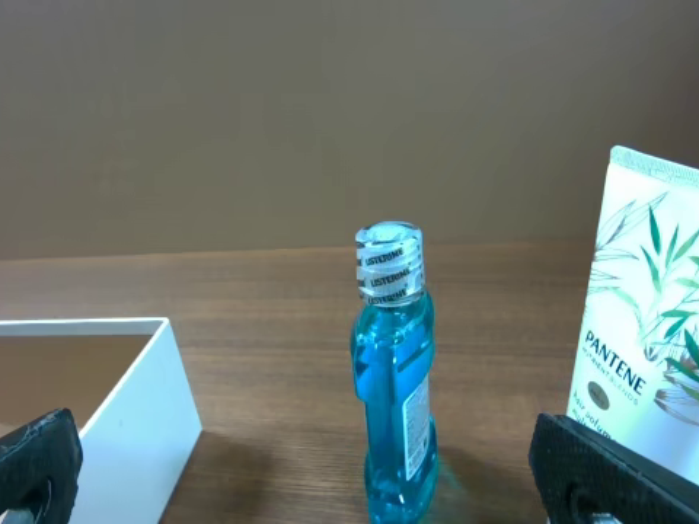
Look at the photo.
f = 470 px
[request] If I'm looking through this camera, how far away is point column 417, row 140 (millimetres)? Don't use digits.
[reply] Five hundred fifty-one millimetres
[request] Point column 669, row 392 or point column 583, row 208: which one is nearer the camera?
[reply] Point column 669, row 392
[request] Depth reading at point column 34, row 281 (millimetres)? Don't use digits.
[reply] Six hundred thirty millimetres
